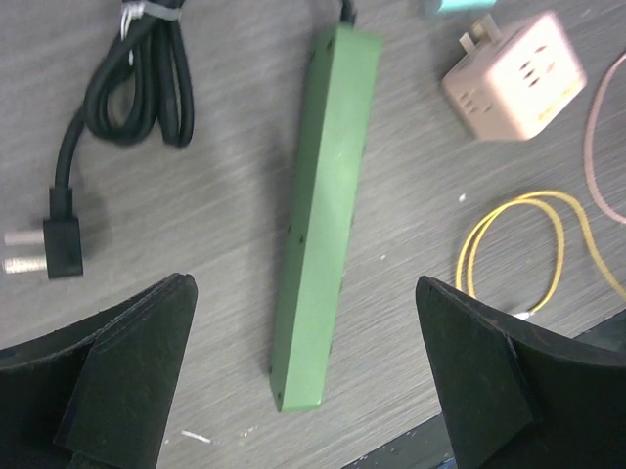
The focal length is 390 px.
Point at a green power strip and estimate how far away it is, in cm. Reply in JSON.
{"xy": [346, 53], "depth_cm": 21.1}
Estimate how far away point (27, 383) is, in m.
0.061
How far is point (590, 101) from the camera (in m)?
0.318
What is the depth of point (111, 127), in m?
0.228
